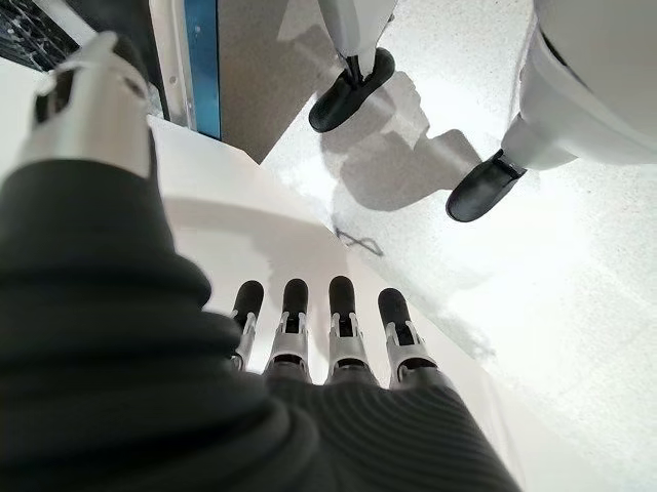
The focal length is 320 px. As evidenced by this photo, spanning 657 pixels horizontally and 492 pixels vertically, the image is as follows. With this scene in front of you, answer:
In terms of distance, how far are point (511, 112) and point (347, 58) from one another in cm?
28.2

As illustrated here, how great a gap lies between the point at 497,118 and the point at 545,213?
172mm

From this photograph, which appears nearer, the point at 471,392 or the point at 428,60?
the point at 471,392

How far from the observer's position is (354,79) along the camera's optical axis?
22.37 inches

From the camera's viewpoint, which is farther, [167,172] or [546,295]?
[546,295]

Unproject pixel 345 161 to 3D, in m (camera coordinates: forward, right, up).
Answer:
(0.621, 0.077, 0.130)

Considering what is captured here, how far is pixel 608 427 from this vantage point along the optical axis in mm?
481

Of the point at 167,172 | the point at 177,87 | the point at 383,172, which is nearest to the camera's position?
the point at 167,172

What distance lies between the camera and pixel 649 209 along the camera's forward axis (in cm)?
47.0

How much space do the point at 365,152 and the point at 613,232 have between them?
1.287 feet

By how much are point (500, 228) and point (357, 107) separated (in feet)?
1.074

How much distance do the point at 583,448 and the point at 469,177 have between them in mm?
445

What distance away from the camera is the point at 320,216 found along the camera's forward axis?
2.096ft

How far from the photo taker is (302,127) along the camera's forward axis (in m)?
0.650

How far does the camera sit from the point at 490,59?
544mm

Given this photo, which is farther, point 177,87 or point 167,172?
point 177,87

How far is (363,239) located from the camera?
0.609m

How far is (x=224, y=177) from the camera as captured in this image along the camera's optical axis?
1.333ft

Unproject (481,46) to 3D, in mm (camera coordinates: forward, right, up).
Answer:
(548, 295, 304)

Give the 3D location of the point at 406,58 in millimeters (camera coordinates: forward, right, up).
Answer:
(586, 181, 305)

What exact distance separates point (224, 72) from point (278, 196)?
0.371m

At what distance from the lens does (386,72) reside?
58.6cm

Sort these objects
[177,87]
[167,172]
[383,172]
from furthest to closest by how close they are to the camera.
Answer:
[383,172], [177,87], [167,172]
